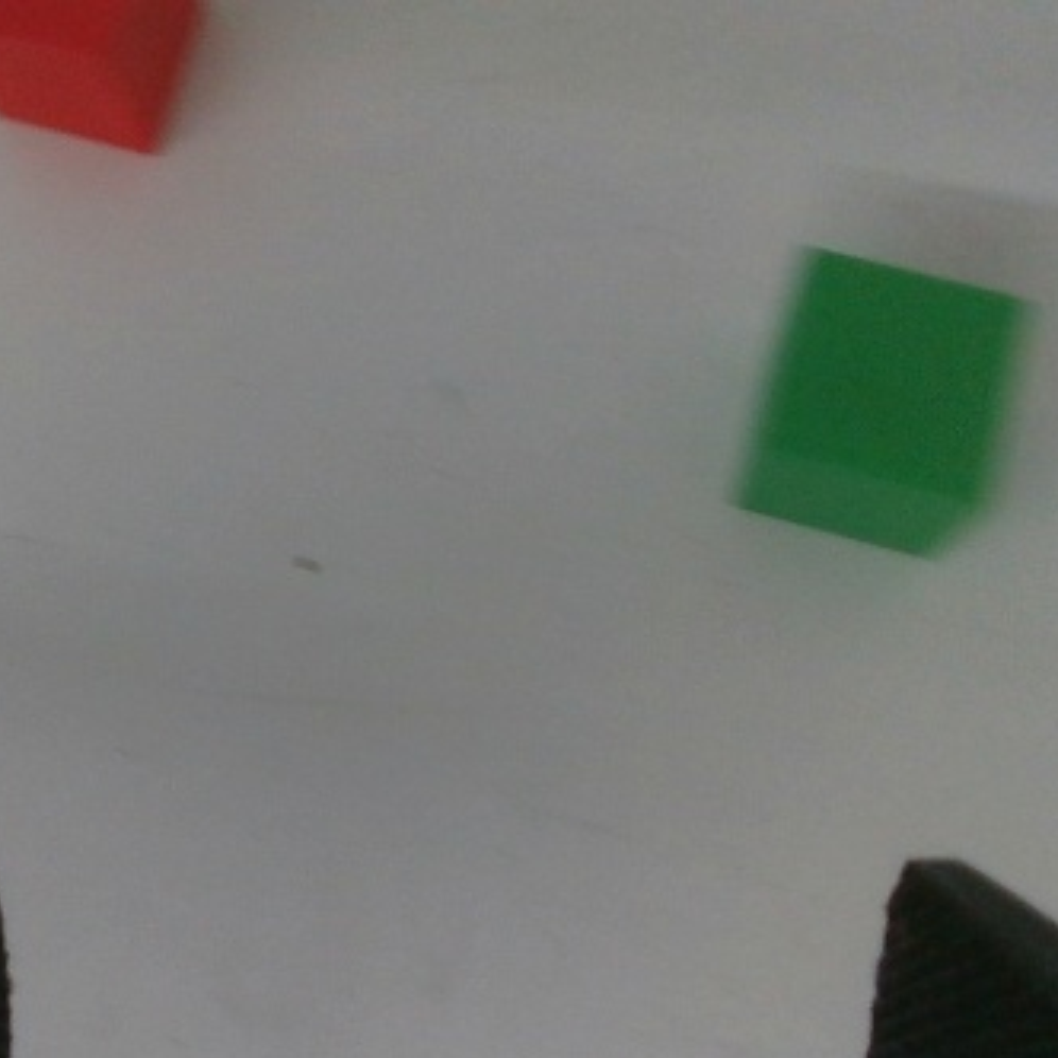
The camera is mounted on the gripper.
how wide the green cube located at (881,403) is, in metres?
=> Roughly 0.049m.
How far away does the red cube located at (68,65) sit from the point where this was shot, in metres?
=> Somewhere near 0.367m.
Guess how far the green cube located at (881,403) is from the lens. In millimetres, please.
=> 311mm.
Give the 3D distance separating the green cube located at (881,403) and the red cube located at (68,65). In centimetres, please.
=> roughly 21.5cm
